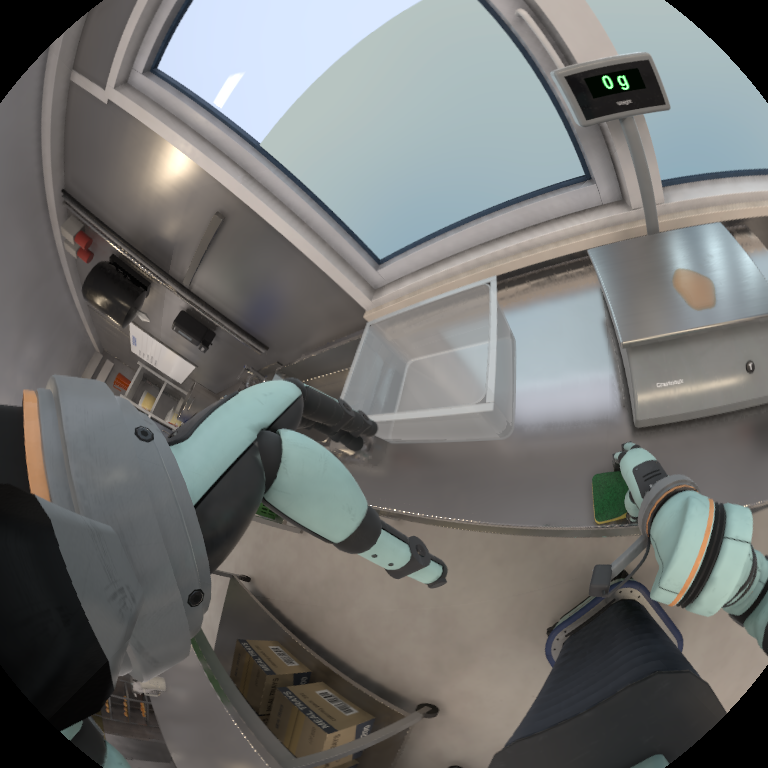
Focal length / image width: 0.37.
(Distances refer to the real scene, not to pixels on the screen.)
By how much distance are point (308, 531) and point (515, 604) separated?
1344mm

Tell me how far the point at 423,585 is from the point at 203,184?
6.081 ft

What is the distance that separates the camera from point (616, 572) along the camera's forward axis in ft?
0.472

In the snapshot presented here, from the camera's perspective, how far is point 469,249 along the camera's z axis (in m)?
0.659

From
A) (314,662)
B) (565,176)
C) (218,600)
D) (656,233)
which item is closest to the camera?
(656,233)

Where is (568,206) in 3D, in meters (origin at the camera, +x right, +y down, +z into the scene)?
(0.410, -0.394, 0.458)

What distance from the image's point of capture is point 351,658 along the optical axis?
44.30 inches

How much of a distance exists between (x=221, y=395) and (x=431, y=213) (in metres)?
2.108

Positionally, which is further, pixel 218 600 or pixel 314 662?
pixel 218 600

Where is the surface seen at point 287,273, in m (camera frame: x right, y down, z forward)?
(-0.309, -0.354, 0.837)

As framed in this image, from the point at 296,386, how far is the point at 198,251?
101.1 centimetres

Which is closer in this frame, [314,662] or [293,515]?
[293,515]

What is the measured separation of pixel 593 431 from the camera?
14.03 inches

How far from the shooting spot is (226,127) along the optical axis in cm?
44.5

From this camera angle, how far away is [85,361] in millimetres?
2096

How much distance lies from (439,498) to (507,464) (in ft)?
0.448

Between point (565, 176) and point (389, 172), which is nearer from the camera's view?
point (565, 176)

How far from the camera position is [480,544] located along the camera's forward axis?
3.789 ft

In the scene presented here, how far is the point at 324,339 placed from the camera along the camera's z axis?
1127 mm

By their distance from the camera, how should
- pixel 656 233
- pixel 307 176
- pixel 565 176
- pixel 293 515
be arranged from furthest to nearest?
pixel 307 176
pixel 565 176
pixel 656 233
pixel 293 515

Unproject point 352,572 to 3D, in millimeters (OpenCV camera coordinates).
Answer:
(-195, 1165, 1501)

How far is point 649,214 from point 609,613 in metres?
0.987

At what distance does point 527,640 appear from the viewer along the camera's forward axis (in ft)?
2.441
